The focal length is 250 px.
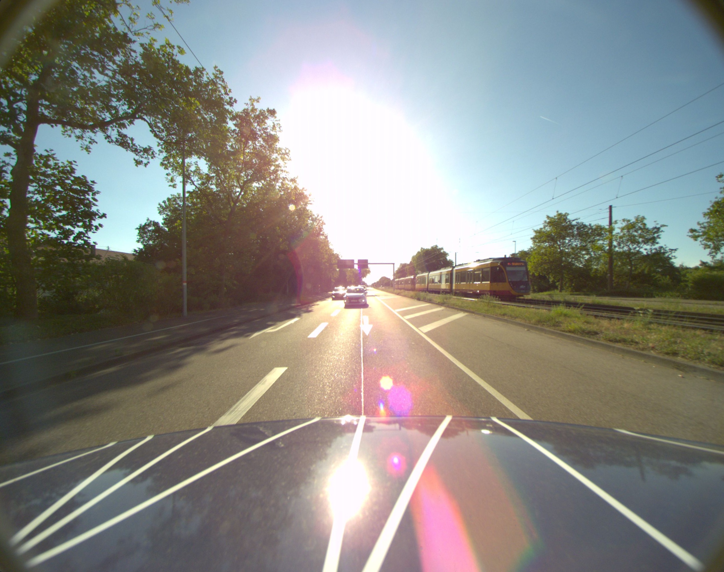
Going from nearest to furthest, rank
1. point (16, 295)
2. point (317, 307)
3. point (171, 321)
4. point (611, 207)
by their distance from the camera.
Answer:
point (16, 295) → point (171, 321) → point (317, 307) → point (611, 207)

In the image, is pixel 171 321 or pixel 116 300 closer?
pixel 116 300

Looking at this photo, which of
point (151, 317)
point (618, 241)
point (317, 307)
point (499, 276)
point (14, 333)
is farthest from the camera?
point (618, 241)

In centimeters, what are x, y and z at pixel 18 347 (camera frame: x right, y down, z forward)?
(-897, 152, 661)

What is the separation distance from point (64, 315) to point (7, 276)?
2544 millimetres

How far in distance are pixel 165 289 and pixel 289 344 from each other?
10.6 m

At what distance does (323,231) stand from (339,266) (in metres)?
18.4

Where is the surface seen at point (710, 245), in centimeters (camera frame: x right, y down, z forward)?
(2767, -344, 2027)

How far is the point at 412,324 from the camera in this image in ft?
34.0

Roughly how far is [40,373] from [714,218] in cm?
3820

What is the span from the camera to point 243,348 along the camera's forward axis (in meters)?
7.16

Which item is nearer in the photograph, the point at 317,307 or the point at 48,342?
the point at 48,342

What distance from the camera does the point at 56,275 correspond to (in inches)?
303

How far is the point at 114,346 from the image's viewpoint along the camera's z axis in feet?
22.7

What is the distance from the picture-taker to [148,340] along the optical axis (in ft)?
25.5

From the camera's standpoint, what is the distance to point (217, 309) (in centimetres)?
1746

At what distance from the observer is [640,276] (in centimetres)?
3848

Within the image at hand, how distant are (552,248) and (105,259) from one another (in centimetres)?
4919

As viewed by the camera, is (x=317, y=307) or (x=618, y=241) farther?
(x=618, y=241)

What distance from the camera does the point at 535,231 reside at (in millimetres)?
44371

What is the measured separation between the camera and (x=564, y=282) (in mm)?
42722

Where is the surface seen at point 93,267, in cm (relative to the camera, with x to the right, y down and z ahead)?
(-936, -74, 882)

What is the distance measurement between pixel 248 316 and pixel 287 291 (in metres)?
18.5
